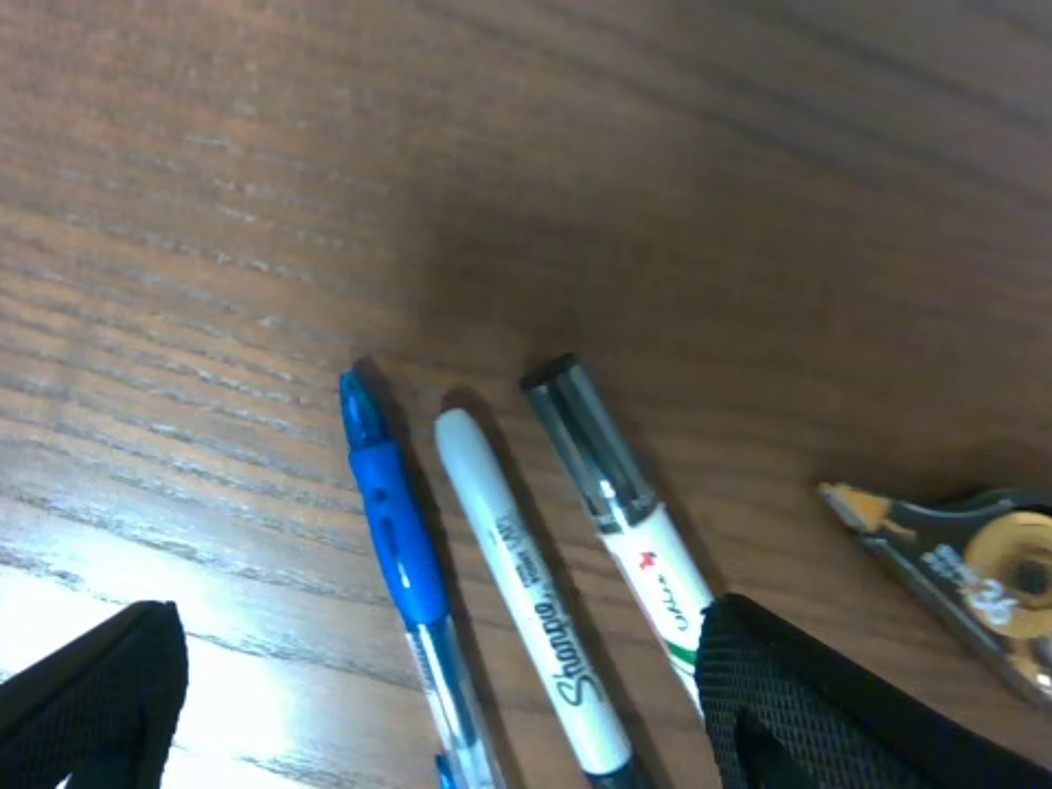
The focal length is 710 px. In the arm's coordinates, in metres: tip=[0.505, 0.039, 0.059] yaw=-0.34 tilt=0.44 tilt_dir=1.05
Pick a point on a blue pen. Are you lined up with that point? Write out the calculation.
Blue pen: at (404, 549)
Where the gripper would land: (410, 553)
Error right in the image ≈ -0.001 m
Error up in the image ≈ 0.001 m
Image right, in the arm's axes = (cos(yaw), sin(yaw)) = (cos(-0.34), sin(-0.34)) = (0.943, -0.333)
Image up, in the arm's axes = (-sin(yaw), cos(yaw)) = (0.333, 0.943)
Move = error right × image right + error up × image up = -0.001 × (0.943, -0.333) + 0.001 × (0.333, 0.943) = (-0.001, 0.001) m
Target = tip + move = (0.505, 0.039) + (-0.001, 0.001) = (0.504, 0.040) m
Distance to move = √((-0.001)² + 0.001²) = 0.001 m
Lined up (within 0.02 m)? 0.001 < 0.02, so yes
